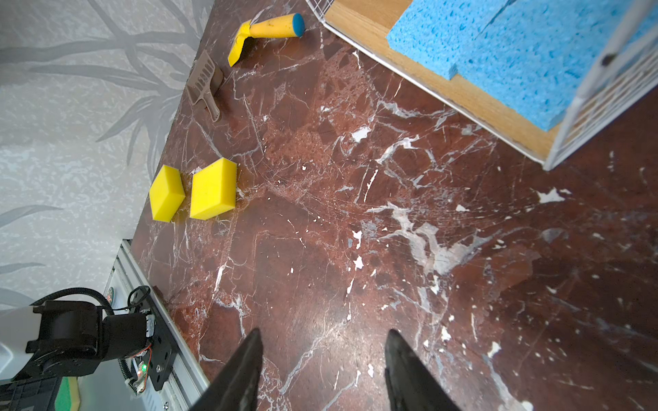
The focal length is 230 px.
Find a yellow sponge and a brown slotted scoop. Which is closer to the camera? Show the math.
Yellow sponge: pixel (213, 182), depth: about 35.2 cm
Brown slotted scoop: pixel (199, 76), depth: about 50.6 cm
Compare the depths: 35.2 < 50.6
Answer: yellow sponge
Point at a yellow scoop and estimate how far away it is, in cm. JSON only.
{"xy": [286, 26], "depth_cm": 32.8}
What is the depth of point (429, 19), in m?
0.20
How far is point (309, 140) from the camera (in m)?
0.29
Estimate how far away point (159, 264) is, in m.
0.46
